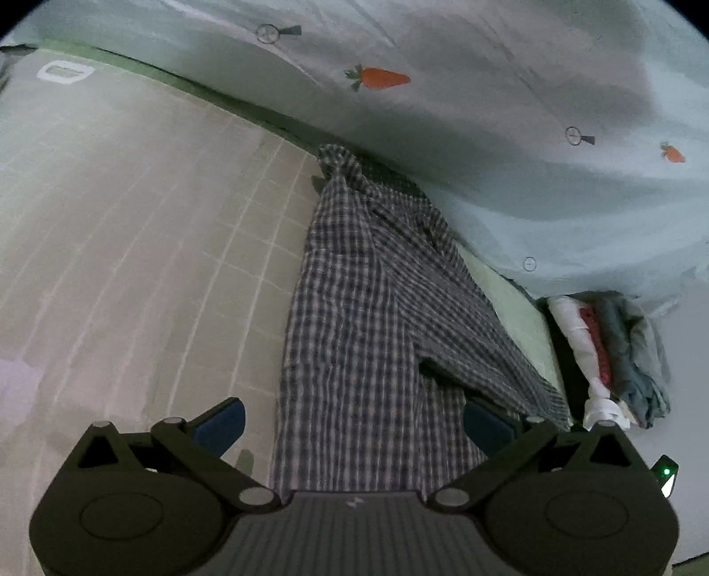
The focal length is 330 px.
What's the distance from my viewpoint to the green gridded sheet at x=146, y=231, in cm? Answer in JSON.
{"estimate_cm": 23}
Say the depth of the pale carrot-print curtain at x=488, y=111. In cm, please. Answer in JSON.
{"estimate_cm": 34}
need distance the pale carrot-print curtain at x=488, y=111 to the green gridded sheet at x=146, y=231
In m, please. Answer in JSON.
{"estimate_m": 0.41}
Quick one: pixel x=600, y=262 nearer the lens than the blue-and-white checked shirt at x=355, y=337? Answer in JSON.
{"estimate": false}
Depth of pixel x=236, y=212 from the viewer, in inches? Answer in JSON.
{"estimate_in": 11}
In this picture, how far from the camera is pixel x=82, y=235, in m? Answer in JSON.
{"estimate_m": 0.19}
